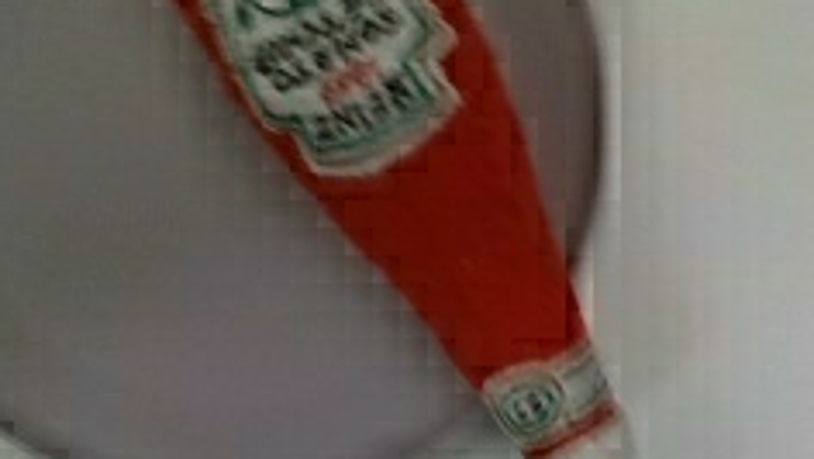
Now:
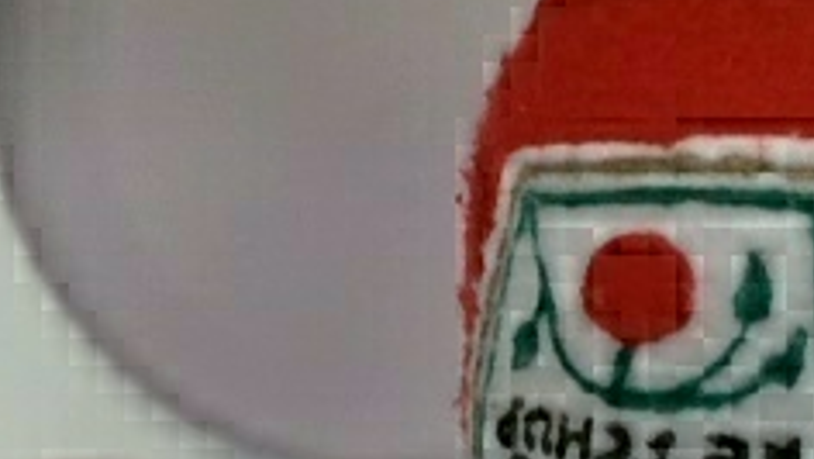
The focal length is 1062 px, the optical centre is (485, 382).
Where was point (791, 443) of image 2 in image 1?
moved
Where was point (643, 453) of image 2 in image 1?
moved
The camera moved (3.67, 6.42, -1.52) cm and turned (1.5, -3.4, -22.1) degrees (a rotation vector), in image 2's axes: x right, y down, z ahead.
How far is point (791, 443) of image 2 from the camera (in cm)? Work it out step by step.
Same point in image 1: it moved, so can't triangulate
Depth ~ 11.4 cm
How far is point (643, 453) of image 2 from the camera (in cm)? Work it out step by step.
Same point in image 1: it moved, so can't triangulate
Depth ~ 11.8 cm
